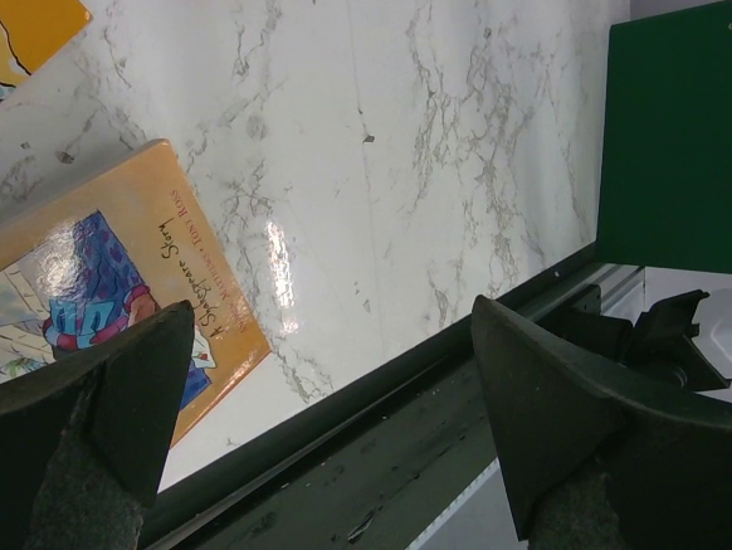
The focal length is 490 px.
| axial distance tip to the book seen at (x=121, y=248) (m) | 0.047 |
| the book seen at (x=121, y=248) offset from gripper (L/R) (m) | left 0.086 |
